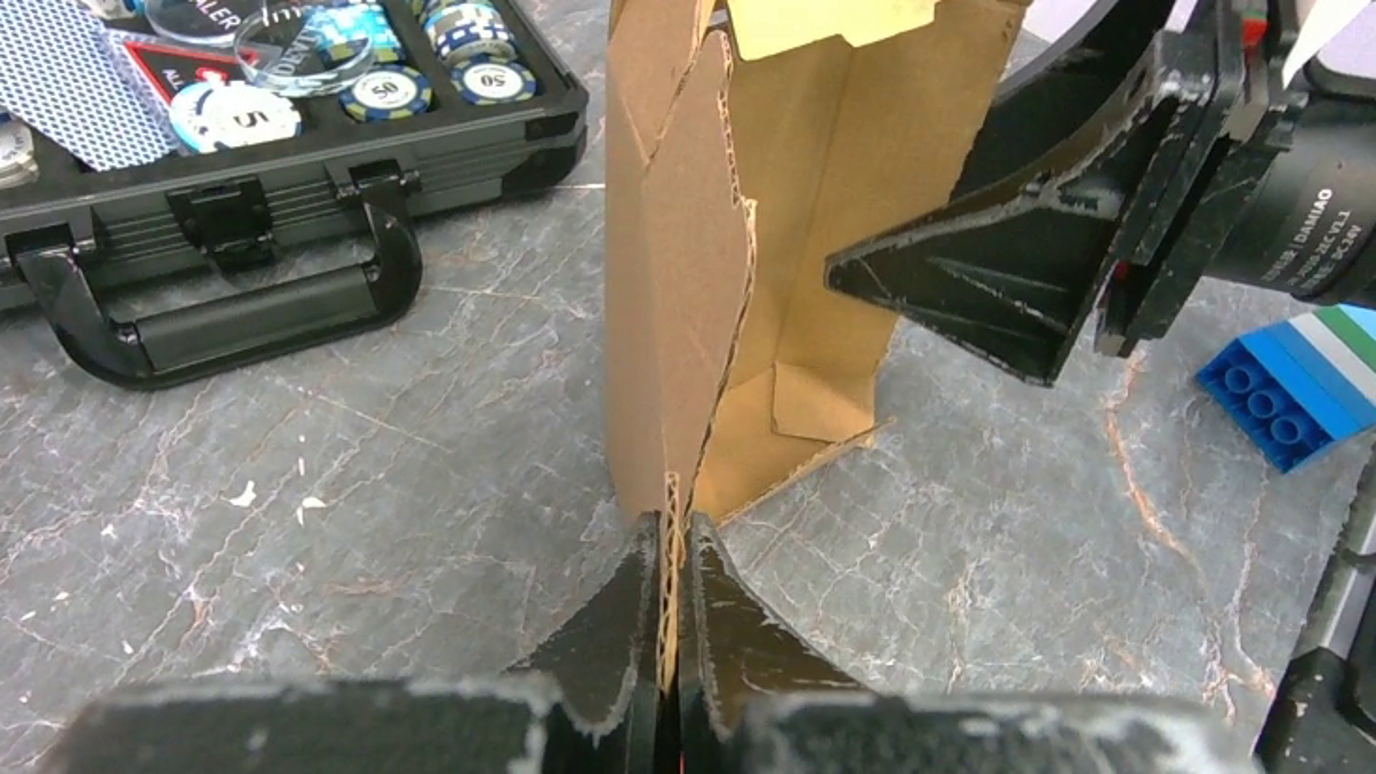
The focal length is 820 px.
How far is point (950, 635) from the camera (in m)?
0.320
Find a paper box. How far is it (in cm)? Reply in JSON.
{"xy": [803, 85], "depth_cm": 24.9}
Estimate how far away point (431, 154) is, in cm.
35.6
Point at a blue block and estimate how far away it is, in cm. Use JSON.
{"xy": [1284, 410], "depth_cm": 38.9}
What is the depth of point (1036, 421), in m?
0.387
